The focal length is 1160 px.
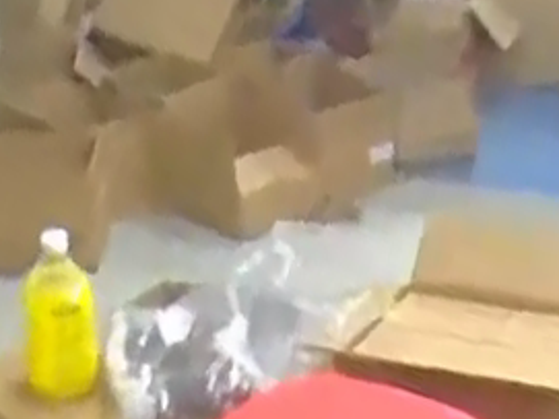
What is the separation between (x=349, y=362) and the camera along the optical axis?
1319 millimetres

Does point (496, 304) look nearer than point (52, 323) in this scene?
No

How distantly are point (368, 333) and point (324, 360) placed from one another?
0.062 m

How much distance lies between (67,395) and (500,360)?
0.575 metres

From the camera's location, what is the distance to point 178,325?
1450mm

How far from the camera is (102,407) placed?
135.2cm

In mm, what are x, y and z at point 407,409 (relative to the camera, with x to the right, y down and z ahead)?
(138, 217, 1251)

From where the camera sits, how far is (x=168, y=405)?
1.353 meters

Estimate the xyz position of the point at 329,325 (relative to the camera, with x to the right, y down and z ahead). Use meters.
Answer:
(0.061, 0.142, 1.435)

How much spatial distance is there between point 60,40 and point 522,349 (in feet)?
5.390

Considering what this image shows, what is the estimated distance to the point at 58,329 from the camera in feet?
4.422

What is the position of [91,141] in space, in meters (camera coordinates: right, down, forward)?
(-0.427, -0.156, 2.770)

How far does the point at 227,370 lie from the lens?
4.369 ft

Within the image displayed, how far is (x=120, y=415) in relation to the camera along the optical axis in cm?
134.7

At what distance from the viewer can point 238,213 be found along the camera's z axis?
8.555ft

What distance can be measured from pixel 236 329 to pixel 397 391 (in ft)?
1.007

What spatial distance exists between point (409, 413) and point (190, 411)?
0.852 feet

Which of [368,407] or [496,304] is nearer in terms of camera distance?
[368,407]

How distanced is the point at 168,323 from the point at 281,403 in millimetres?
245

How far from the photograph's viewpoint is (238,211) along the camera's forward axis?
2.586 metres
